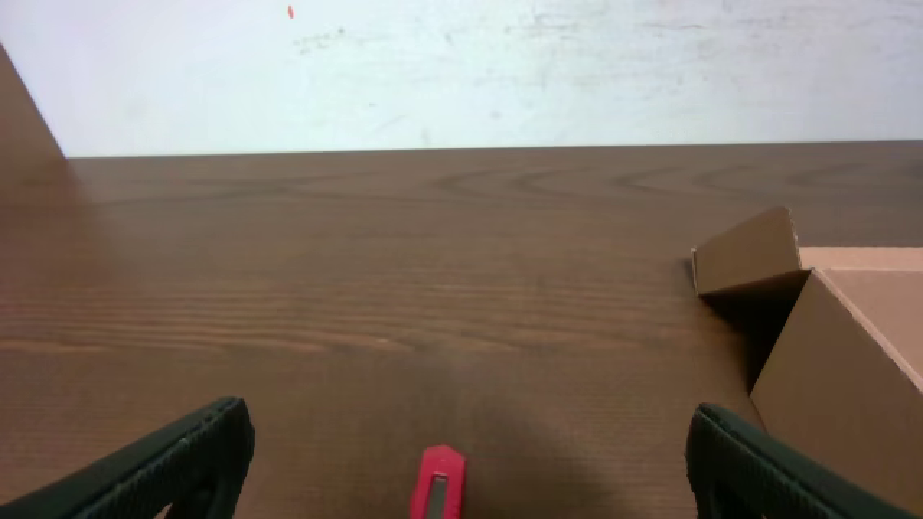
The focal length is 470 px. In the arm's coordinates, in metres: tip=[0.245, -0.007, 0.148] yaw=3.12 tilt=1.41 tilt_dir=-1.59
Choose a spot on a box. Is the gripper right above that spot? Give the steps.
Box: pixel (838, 389)
Where the gripper would land: below the image
Error right in the image ≈ 0.170 m
Error up in the image ≈ 0.082 m
Image right, in the arm's axes = (cos(yaw), sin(yaw)) = (cos(3.12), sin(3.12)) = (-1.000, 0.022)
Image up, in the arm's axes = (-sin(yaw), cos(yaw)) = (-0.022, -1.000)
Move = error right × image right + error up × image up = 0.170 × (-1.000, 0.022) + 0.082 × (-0.022, -1.000) = (-0.172, -0.078) m
New position = tip + move = (0.245, -0.007) + (-0.172, -0.078) = (0.073, -0.085) m
Distance to move = √((-0.172)² + (-0.078)²) = 0.189 m
Lined up (within 0.02 m)? 0.189 ≥ 0.02, so no
